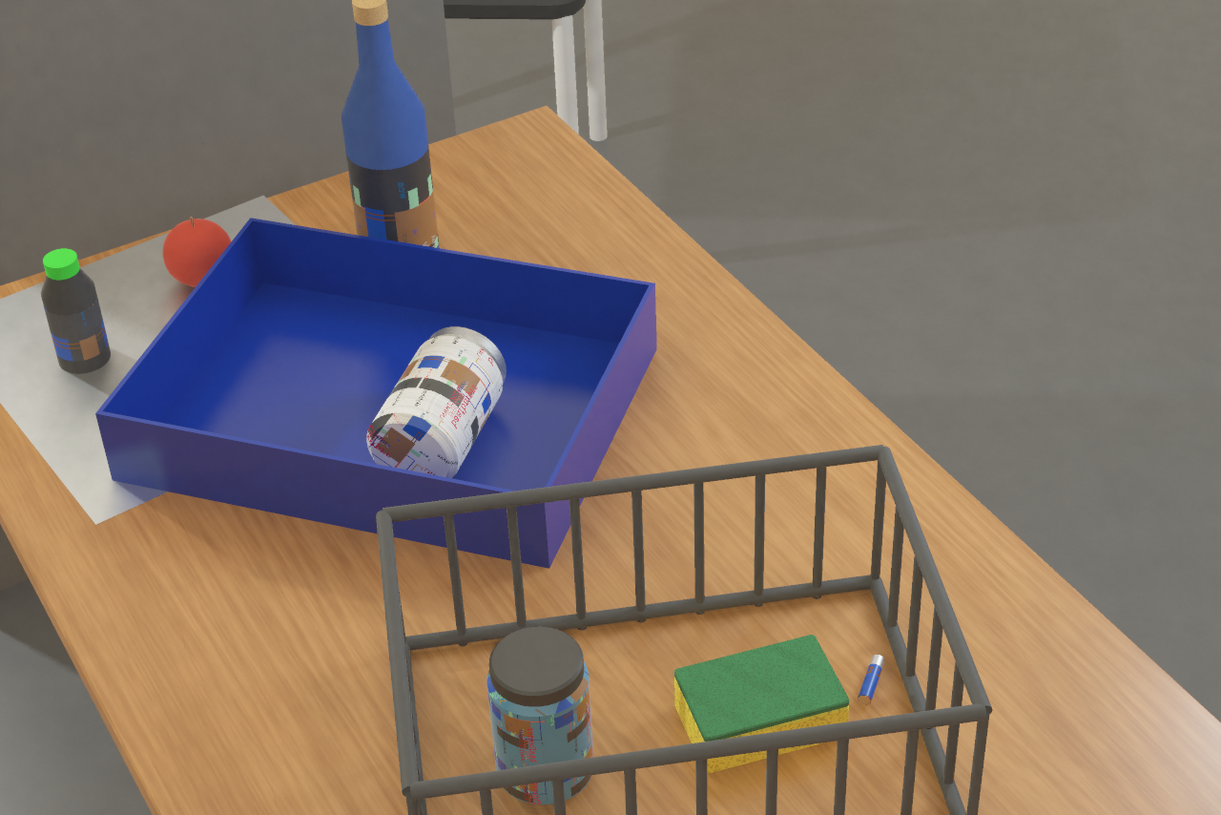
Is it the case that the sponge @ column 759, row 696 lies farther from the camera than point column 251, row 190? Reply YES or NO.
NO.
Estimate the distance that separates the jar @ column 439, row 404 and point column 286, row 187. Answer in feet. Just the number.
2.7
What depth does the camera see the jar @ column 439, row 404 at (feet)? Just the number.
5.7
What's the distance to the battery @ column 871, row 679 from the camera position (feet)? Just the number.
5.1
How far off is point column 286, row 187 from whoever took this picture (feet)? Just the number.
8.1
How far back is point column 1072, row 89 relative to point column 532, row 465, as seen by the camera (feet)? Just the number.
5.3
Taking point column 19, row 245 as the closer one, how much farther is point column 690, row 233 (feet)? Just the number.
2.6
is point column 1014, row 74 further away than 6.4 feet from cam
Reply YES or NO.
YES.
